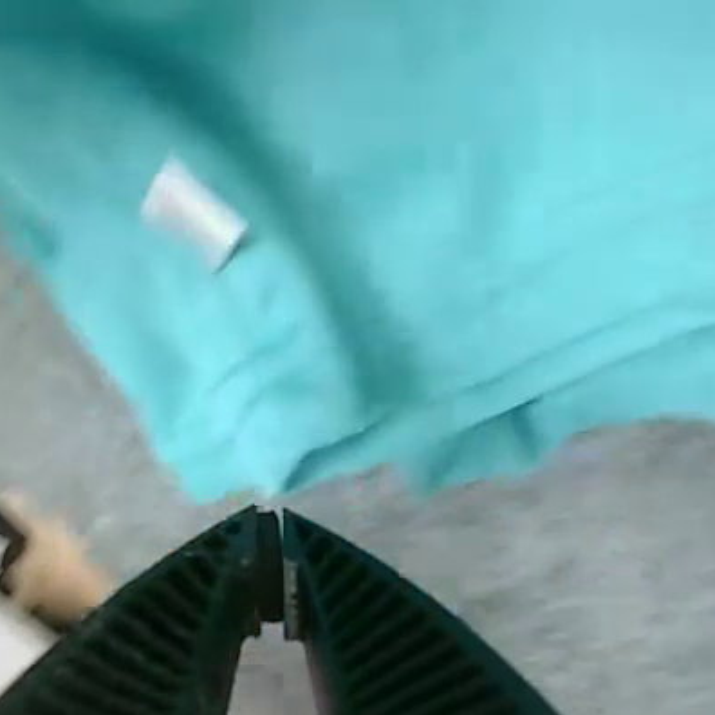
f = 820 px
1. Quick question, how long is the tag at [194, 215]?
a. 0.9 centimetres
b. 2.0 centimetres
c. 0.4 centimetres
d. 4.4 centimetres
b. 2.0 centimetres
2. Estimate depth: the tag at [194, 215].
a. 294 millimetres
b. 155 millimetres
b. 155 millimetres
